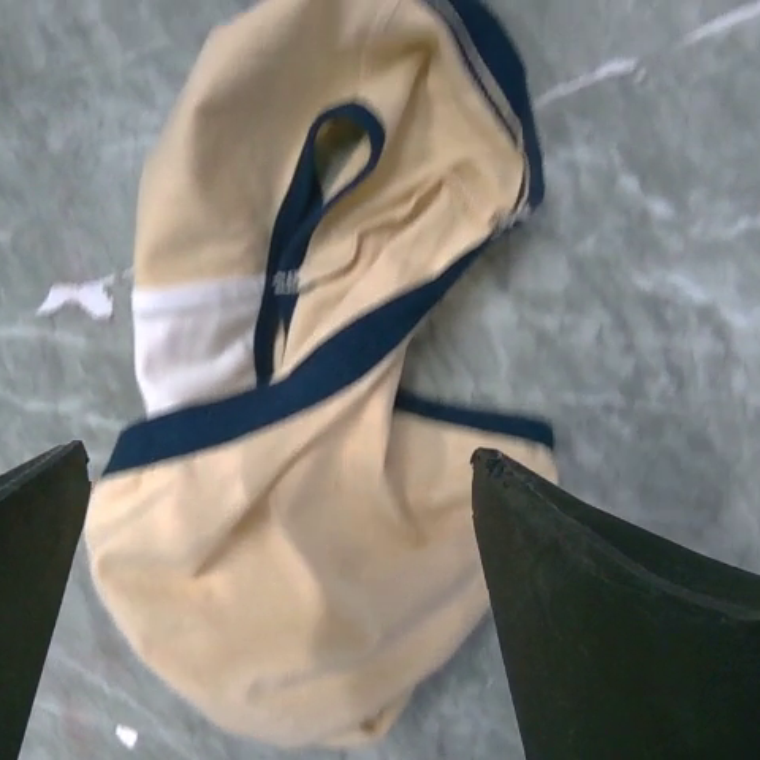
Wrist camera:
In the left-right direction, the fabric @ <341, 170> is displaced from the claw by 0.7 inches right.
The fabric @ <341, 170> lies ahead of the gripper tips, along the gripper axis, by 4.1 inches.
